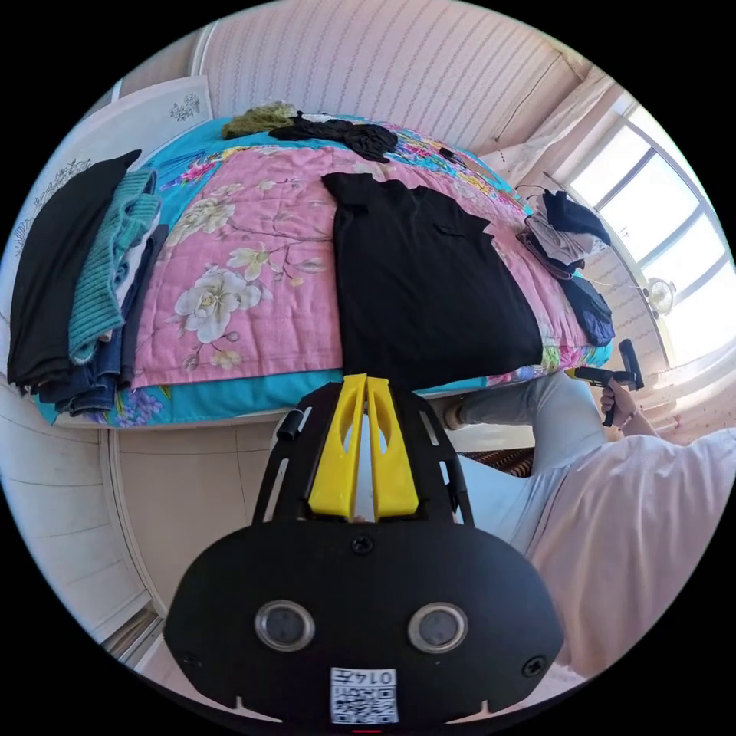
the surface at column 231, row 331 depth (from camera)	272 millimeters
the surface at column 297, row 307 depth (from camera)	311 millimeters
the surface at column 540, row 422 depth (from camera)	470 millimeters
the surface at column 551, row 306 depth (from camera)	552 millimeters
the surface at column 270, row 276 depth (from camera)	308 millimeters
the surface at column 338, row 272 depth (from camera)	341 millimeters
